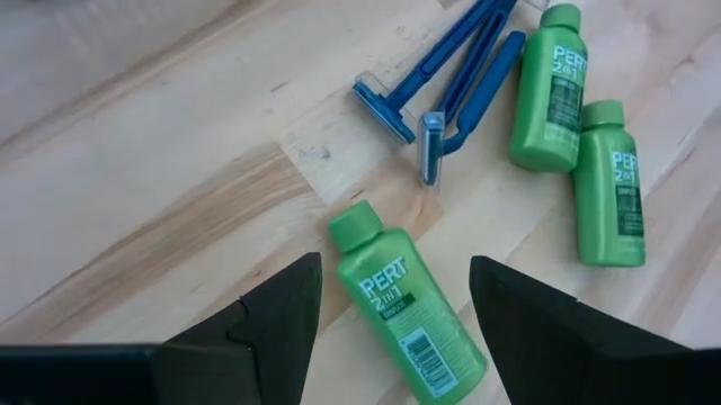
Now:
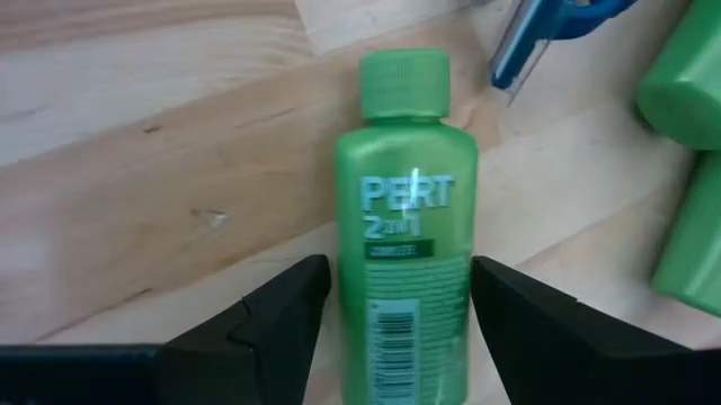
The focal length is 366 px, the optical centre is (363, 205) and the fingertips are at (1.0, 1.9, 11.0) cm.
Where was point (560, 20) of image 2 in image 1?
[442, 147]
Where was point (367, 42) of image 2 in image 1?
[351, 188]
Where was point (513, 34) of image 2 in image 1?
[422, 154]
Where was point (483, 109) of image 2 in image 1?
[427, 197]
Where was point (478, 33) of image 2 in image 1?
[408, 159]
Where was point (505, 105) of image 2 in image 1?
[437, 192]
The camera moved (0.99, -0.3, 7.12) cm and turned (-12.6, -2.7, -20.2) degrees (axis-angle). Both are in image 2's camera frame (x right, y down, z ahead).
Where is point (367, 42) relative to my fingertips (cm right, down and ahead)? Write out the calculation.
Same point in image 1: (351, 188)
Lens distortion: small
With the camera's turn undone = (351, 188) rotated by (12.6, 2.7, 20.2) degrees = (389, 107)
Parallax in y = 107 − 42 = 65 px
Pixels from centre = 107 − 205 = -98 px
Depth = (focal length × move down − pixels from centre × move ahead) / parallax = (366 × (-0.3) − (-98) × 7.12) / 65 = (-109.8 − (-697.76)) / 65 = 587.96 / 65 = 9.0 cm
Right of the camera = (x − centre x) × depth / focal length = (367 − 363) × 9.0 / 366 = 0.1 cm
Down from the camera = (y − centre y) × depth / focal length = (42 − 205) × 9.0 / 366 = -4.0 cm
From the fingertips = (right, down, depth) − fingertips = (0.1, -4.0, 9.0) − (1.0, 1.9, 11.0) = (-0.9, -5.9, -2.0) cm
Would closing now pinch that exact spot? no
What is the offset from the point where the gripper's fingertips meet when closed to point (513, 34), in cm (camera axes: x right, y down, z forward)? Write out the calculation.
Same point in image 1: (422, 154)
Lens distortion: small
With the camera's turn undone = (422, 154) rotated by (12.6, 2.7, 20.2) degrees = (473, 98)
Parallax in y = 98 − 34 = 64 px
Pixels from centre = 98 − 205 = -107 px
Depth = (focal length × move down − pixels from centre × move ahead) / parallax = (366 × (-0.3) − (-107) × 7.12) / 64 = (-109.8 − (-761.84)) / 64 = 652.04 / 64 = 10.2 cm
Right of the camera = (x − centre x) × depth / focal length = (513 − 363) × 10.2 / 366 = 4.2 cm
Down from the camera = (y − centre y) × depth / focal length = (34 − 205) × 10.2 / 366 = -4.8 cm
From the fingertips = (right, down, depth) − fingertips = (4.2, -4.8, 10.2) − (1.0, 1.9, 11.0) = (3.2, -6.7, -0.8) cm
Would closing now pinch that exact spot? no
